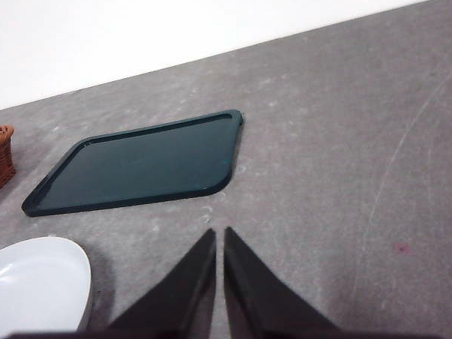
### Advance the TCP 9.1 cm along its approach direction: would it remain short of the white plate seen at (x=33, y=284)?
yes

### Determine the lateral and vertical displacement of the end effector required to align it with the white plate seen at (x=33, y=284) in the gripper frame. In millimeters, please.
left 163 mm, down 140 mm

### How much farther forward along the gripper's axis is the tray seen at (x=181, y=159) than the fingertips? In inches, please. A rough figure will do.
around 10 in

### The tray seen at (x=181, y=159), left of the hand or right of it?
left

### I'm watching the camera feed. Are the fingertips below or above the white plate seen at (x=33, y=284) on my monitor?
above

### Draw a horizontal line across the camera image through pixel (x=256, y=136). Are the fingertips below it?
yes

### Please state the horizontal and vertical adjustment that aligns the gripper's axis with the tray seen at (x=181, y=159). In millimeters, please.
left 44 mm, down 73 mm

